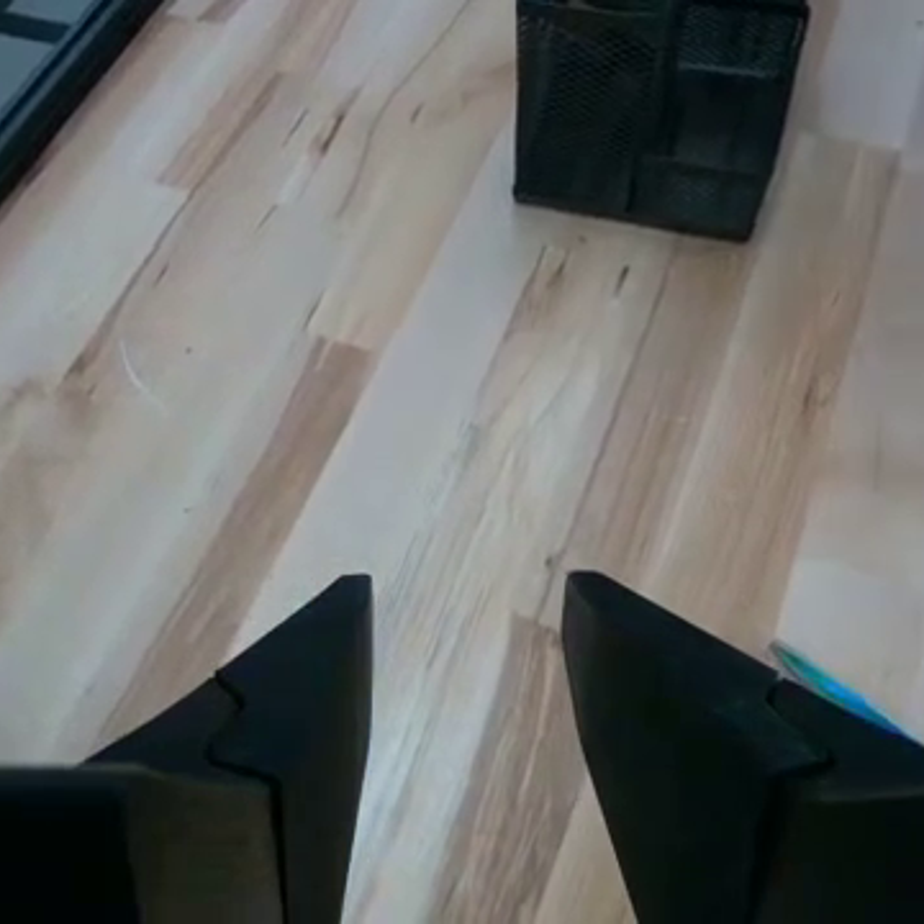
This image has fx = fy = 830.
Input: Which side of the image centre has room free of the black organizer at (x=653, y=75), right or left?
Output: Left
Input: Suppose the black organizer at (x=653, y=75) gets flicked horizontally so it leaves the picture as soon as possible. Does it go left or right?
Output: Right
